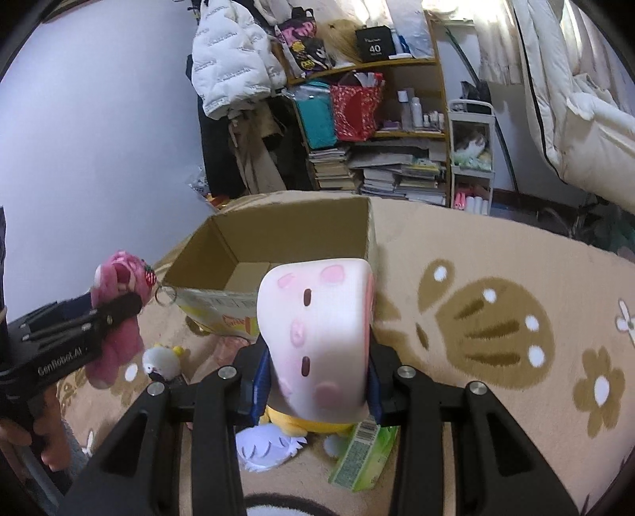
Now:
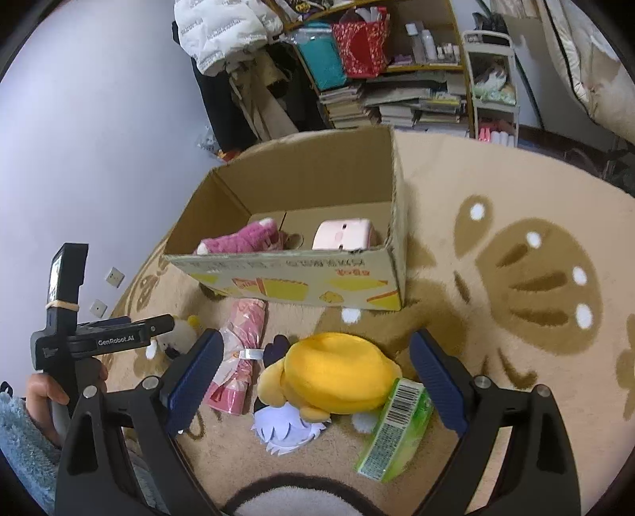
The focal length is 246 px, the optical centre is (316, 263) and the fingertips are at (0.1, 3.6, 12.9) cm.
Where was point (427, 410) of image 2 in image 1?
[390, 431]
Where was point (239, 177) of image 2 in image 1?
[234, 227]
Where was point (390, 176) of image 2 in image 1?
[364, 240]
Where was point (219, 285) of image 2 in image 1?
[207, 321]
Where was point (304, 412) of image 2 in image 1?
[284, 430]
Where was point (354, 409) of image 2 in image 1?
[328, 428]
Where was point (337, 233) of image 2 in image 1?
[318, 275]
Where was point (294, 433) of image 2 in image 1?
[273, 451]
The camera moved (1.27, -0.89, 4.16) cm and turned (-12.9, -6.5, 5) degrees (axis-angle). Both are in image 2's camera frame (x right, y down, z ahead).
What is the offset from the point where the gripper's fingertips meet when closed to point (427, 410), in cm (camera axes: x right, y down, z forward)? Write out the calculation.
In image 1: (390, 431)
Lens distortion: too large to triangulate
Estimated depth ≈ 12.9 cm
Right of the camera ≈ 7.3 cm
Down from the camera ≈ 9.7 cm
From the fingertips = (right, down, depth) − fingertips = (7.3, 9.7, 12.9) − (0.1, 3.6, 12.9) = (7.2, 6.1, 0.0) cm
Between the fingers? no
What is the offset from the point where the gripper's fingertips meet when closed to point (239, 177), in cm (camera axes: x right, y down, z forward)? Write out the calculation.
In image 1: (234, 227)
Lens distortion: too large to triangulate
Estimated depth ≈ 30.6 cm
Right of the camera ≈ -10.3 cm
Down from the camera ≈ -11.7 cm
From the fingertips = (right, down, depth) − fingertips = (-10.3, -11.7, 30.6) − (0.1, 3.6, 12.9) = (-10.4, -15.3, 17.7) cm
Between the fingers? no
